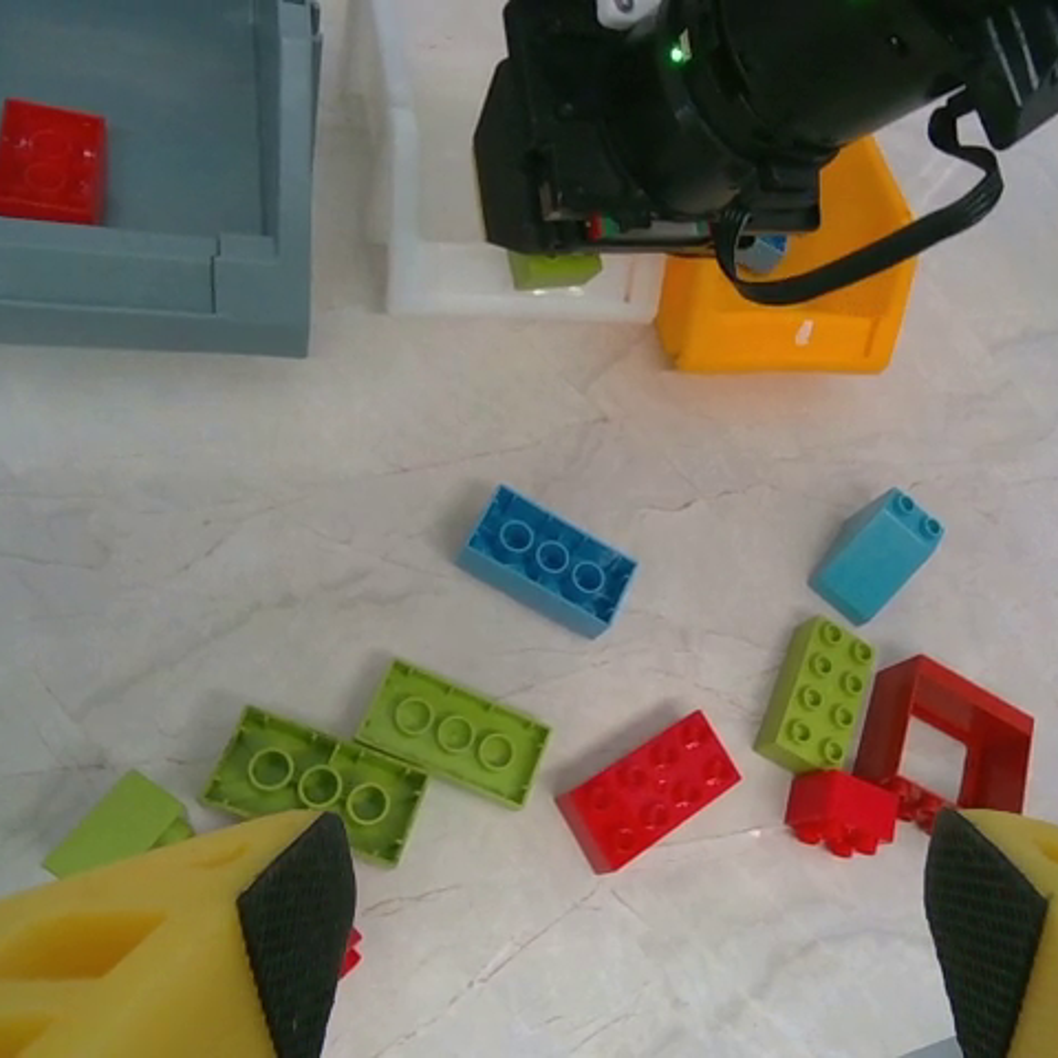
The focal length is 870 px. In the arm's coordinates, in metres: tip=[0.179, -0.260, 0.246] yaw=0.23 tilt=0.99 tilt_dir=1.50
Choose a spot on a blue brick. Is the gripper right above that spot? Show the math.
Blue brick: pixel (536, 556)
Spot straight below the gripper: (346, 934)
Gap right in the image ≈ 0.049 m
Gap up in the image ≈ 0.132 m
Image right, in the arm's axes = (cos(yaw), sin(yaw)) = (cos(0.23), sin(0.23)) = (0.974, 0.228)
Image up, in the arm's axes = (-sin(yaw), cos(yaw)) = (-0.228, 0.974)
Move = gap right × image right + gap up × image up = 0.049 × (0.974, 0.228) + 0.132 × (-0.228, 0.974) = (0.018, 0.140) m
New position = tip + move = (0.179, -0.260) + (0.018, 0.140) = (0.197, -0.120) m
Length of the move = √(0.018² + 0.140²) = 0.141 m
Lined up (within 0.02 m)? 0.141 ≥ 0.02, so no
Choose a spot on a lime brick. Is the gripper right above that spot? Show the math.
Lime brick: pixel (825, 677)
Spot straight below the gripper: (346, 934)
Gap right in the image ≈ 0.178 m
Gap up in the image ≈ 0.099 m
Image right, in the arm's axes = (cos(yaw), sin(yaw)) = (cos(0.23), sin(0.23)) = (0.974, 0.228)
Image up, in the arm's axes = (-sin(yaw), cos(yaw)) = (-0.228, 0.974)
Move = gap right × image right + gap up × image up = 0.178 × (0.974, 0.228) + 0.099 × (-0.228, 0.974) = (0.151, 0.137) m
New position = tip + move = (0.179, -0.260) + (0.151, 0.137) = (0.330, -0.123) m
Length of the move = √(0.151² + 0.137²) = 0.204 m
Lined up (within 0.02 m)? 0.204 ≥ 0.02, so no
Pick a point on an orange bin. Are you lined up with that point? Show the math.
Orange bin: pixel (713, 329)
Spot straight below the gripper: (346, 934)
Gap right in the image ≈ 0.117 m
Gap up in the image ≈ 0.244 m
Image right, in the arm's axes = (cos(yaw), sin(yaw)) = (cos(0.23), sin(0.23)) = (0.974, 0.228)
Image up, in the arm's axes = (-sin(yaw), cos(yaw)) = (-0.228, 0.974)
Move = gap right × image right + gap up × image up = 0.117 × (0.974, 0.228) + 0.244 × (-0.228, 0.974) = (0.058, 0.264) m
New position = tip + move = (0.179, -0.260) + (0.058, 0.264) = (0.237, 0.004) m
Length of the move = √(0.058² + 0.264²) = 0.270 m
Lined up (within 0.02 m)? 0.270 ≥ 0.02, so no
